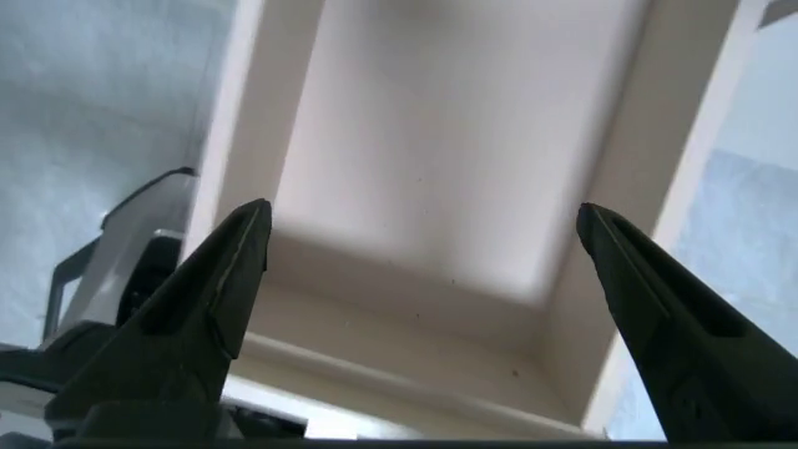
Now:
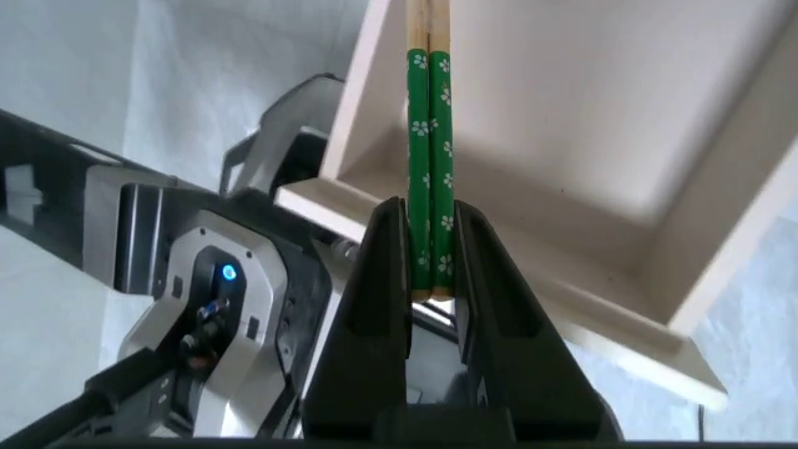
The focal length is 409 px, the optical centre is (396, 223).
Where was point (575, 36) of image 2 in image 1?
[441, 129]
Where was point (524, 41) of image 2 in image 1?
[392, 135]
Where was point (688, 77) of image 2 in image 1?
[548, 164]
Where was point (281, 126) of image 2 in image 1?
[127, 230]
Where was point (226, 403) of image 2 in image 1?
out of view
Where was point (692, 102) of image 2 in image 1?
[555, 187]
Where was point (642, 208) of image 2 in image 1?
[529, 288]
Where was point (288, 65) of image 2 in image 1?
[138, 154]
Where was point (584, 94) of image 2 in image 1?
[458, 183]
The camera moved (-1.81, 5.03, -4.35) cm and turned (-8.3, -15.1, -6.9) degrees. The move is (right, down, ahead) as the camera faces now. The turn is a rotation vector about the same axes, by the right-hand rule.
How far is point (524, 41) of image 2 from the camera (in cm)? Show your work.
Match in image 1: (392, 135)
Lens distortion: small
Corrected for the turn = (392, 135) rotated by (8.3, 15.1, 6.9) degrees = (520, 73)
Shift in y = 73 - 41 = 32 px
Pixels from centre = 73 - 223 = -150 px
Depth = (focal length * move down - pixels from centre * move ahead) / shift = (409 * 5.03 - (-150) * (-4.35)) / 32 = (2057.27 - 652.5) / 32 = 1404.77 / 32 = 43.9 cm
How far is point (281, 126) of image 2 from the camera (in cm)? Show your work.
Match in image 1: (127, 230)
Lens distortion: small
Corrected for the turn = (127, 230) rotated by (8.3, 15.1, 6.9) degrees = (263, 150)
Shift in y = 150 - 126 = 24 px
Pixels from centre = 150 - 223 = -73 px
Depth = (focal length * move down - pixels from centre * move ahead) / shift = (409 * 5.03 - (-73) * (-4.35)) / 24 = (2057.27 - 317.55) / 24 = 1739.72 / 24 = 72.5 cm
